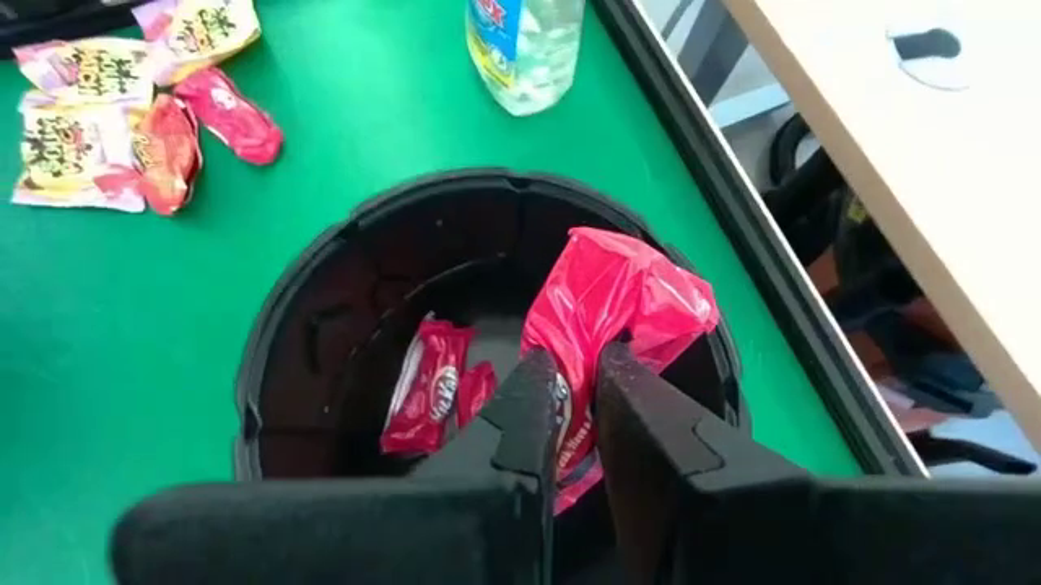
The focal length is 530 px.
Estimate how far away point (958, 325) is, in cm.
33.2
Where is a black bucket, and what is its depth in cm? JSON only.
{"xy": [446, 249], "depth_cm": 25.1}
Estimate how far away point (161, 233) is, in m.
0.33
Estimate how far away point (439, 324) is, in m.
0.29
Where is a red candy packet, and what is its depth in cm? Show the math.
Position in the image: (435, 356)
Edges: (408, 452), (445, 323)
Span in the image = √((445 - 408)² + (452 - 323)²) = 134 px
Real span ≈ 7.1 cm
Depth = focal length × real span / span in the image = 530 × 7.1 / 134 = 28.1 cm
